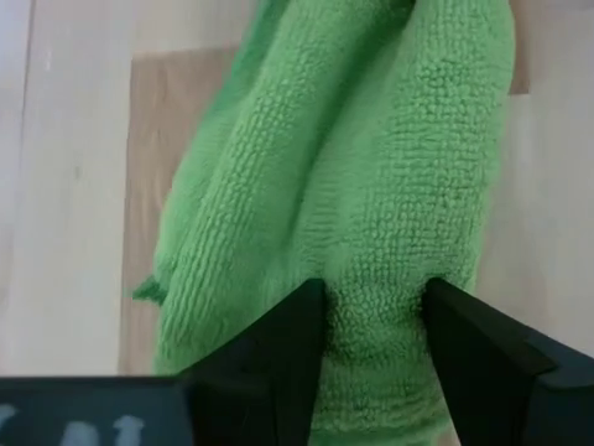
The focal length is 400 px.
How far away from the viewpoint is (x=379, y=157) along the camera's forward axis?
0.340 ft

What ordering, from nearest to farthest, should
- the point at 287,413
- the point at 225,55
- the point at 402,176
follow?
the point at 287,413 < the point at 402,176 < the point at 225,55

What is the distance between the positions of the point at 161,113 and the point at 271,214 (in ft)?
0.205

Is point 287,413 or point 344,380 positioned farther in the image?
point 344,380

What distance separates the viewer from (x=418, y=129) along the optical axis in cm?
10.1

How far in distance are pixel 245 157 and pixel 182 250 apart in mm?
31

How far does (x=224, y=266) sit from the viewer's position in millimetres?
112

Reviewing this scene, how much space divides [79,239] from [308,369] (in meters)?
0.105

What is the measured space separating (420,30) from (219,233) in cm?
7.6

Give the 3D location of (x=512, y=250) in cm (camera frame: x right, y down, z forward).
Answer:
(6.5, 0.8, 11.4)

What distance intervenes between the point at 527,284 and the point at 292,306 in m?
0.073

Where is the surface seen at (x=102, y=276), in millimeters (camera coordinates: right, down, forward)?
(-66, 19, 143)

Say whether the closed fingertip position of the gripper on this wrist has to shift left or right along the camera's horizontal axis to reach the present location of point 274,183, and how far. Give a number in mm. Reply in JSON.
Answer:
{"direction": "left", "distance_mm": 26}

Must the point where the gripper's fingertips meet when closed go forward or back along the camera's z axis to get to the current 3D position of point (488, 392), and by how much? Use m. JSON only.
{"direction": "back", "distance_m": 0.042}

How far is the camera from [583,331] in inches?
4.20

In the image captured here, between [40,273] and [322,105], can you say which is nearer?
[322,105]

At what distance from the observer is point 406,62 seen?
4.09 inches

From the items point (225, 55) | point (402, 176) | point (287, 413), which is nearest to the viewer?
point (287, 413)

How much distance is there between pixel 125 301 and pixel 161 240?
0.107 feet

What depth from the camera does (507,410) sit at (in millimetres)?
60

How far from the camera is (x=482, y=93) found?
100mm

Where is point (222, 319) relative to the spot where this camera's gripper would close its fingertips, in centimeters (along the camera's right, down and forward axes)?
(-4.1, 0.6, 0.6)

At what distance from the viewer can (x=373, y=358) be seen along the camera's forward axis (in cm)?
10.2

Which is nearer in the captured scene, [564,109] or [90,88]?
[564,109]

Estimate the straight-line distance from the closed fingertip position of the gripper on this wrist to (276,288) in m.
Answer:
0.027

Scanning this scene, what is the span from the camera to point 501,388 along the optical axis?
6.2 centimetres

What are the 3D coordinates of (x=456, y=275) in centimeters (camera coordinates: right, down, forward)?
(4.2, 1.4, 10.2)
